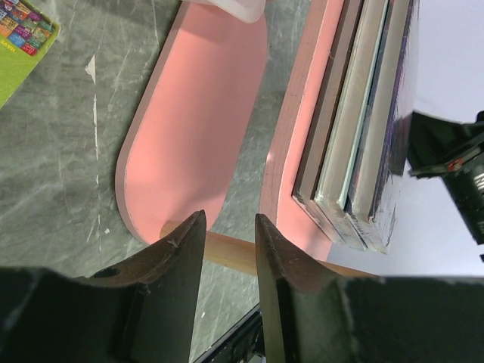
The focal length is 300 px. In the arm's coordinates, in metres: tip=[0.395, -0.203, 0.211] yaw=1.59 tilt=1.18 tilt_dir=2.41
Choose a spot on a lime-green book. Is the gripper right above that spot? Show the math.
Lime-green book: at (29, 33)
Spot straight below the gripper: (39, 186)
Gap right in the picture: about -0.018 m
Gap up in the picture: about 0.110 m
Picture right, in the arm's axes = (cos(yaw), sin(yaw)) = (cos(1.59), sin(1.59)) = (-0.019, 1.000)
Picture up, in the arm's axes = (-sin(yaw), cos(yaw)) = (-1.000, -0.019)
Move = gap right * picture right + gap up * picture up = -0.018 * (-0.019, 1.000) + 0.110 * (-1.000, -0.019) = (-0.110, -0.020) m
Goal = tip + move = (0.395, -0.203) + (-0.110, -0.020) = (0.285, -0.223) m
Distance to move = sqrt((-0.110)^2 + (-0.020)^2) = 0.112 m
Lined up (within 0.02 m)? 0.112 >= 0.02, so no
